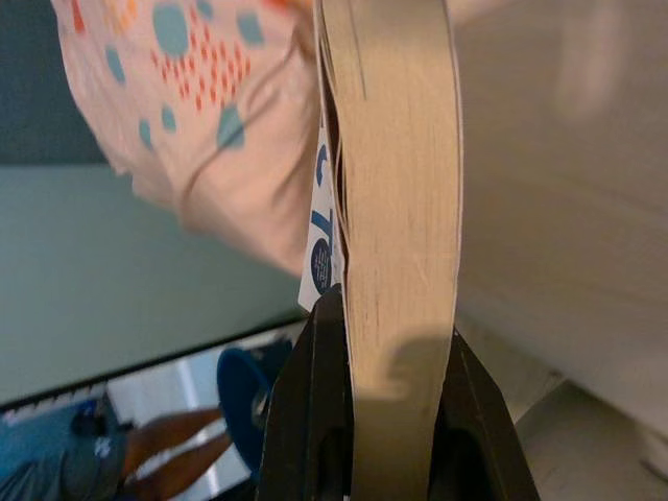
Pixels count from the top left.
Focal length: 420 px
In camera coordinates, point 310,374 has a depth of 0.071 meters.
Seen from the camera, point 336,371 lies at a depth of 0.070 meters.
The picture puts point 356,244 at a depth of 0.062 meters.
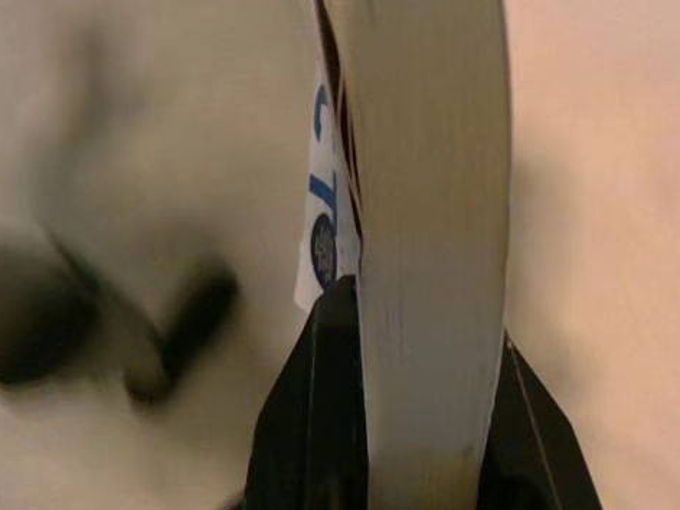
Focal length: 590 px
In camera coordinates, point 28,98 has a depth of 0.862 meters.
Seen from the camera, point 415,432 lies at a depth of 0.064 meters.
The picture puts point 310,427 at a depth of 0.067 meters.
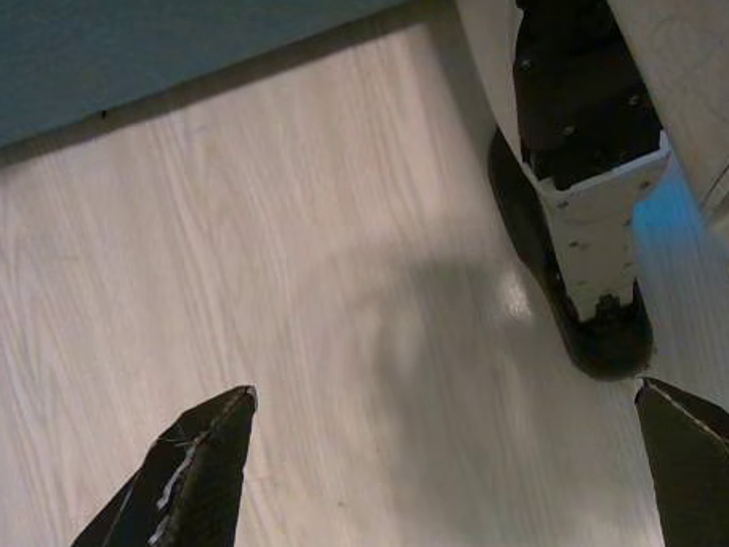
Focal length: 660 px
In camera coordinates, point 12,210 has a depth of 0.626 meters.
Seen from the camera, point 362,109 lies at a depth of 0.538 meters.
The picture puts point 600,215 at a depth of 0.318 meters.
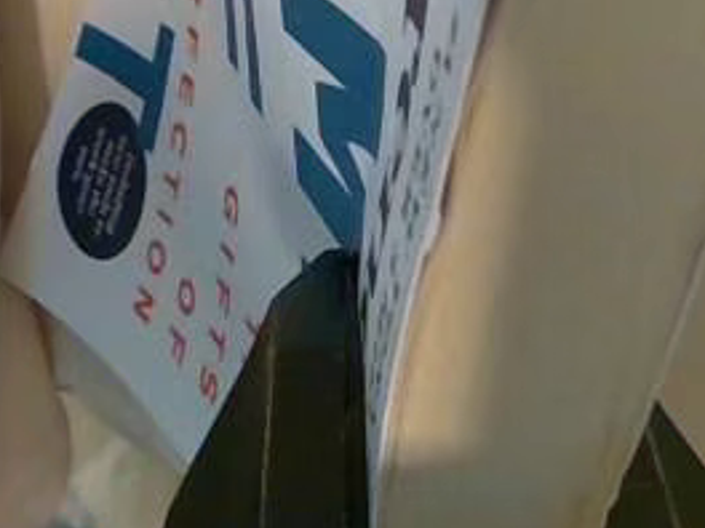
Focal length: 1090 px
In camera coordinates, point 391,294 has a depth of 0.070 meters.
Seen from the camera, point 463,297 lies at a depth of 0.062 meters.
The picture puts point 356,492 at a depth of 0.072 meters.
